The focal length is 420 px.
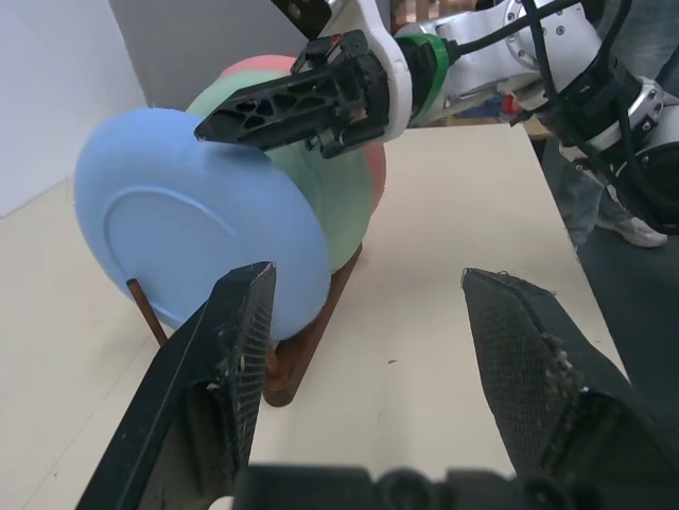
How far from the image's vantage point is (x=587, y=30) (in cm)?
25.0

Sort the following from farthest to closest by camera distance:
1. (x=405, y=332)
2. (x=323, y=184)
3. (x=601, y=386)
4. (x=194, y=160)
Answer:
(x=405, y=332) → (x=323, y=184) → (x=194, y=160) → (x=601, y=386)

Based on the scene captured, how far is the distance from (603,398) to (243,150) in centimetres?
18.3

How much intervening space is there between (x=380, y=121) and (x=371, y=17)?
4.9 cm

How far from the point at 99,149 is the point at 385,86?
150mm

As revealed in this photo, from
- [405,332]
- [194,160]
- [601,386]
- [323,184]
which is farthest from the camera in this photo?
[405,332]

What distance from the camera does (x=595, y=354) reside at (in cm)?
6.5

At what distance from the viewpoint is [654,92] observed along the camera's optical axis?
27.5 centimetres

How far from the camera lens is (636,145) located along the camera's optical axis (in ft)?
0.923

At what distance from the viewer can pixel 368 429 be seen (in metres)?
0.279

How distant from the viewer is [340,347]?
33.8cm

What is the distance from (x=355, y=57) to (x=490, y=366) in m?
0.165

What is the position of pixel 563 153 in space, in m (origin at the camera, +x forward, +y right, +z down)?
(0.316, 0.171, -0.079)

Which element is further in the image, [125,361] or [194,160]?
[125,361]

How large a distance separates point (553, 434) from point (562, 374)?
0.010 meters

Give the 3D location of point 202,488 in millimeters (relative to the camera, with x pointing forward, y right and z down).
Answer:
(64, -21, 36)

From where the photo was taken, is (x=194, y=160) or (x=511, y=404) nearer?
(x=511, y=404)

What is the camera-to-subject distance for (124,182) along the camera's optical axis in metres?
0.212

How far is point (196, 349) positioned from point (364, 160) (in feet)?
0.826

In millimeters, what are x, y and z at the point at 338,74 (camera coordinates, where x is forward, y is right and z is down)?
(203, 0, -88)

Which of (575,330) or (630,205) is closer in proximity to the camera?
(575,330)

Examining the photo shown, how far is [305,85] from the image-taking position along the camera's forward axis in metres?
0.199

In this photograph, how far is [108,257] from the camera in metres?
0.249
